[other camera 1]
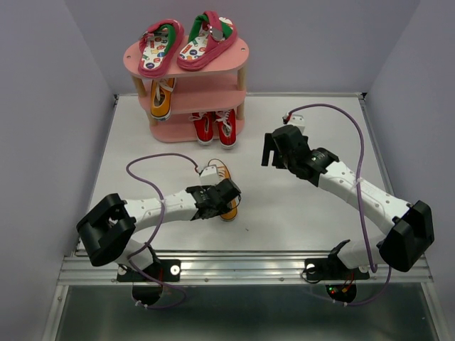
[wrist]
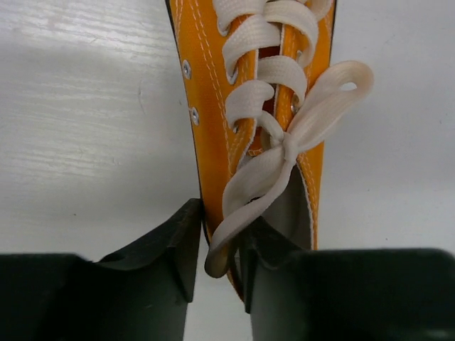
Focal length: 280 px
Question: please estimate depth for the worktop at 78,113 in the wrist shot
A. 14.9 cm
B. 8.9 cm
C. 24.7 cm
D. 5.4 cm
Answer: A. 14.9 cm

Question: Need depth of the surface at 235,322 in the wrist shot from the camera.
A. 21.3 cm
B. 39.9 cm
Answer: A. 21.3 cm

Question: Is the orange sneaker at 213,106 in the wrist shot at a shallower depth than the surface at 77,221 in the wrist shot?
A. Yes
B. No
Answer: A. Yes

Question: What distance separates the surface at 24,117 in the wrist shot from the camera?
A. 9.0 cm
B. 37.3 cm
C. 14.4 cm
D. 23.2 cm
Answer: C. 14.4 cm

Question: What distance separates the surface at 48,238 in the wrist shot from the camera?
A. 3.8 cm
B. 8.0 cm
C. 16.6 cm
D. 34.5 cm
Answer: C. 16.6 cm

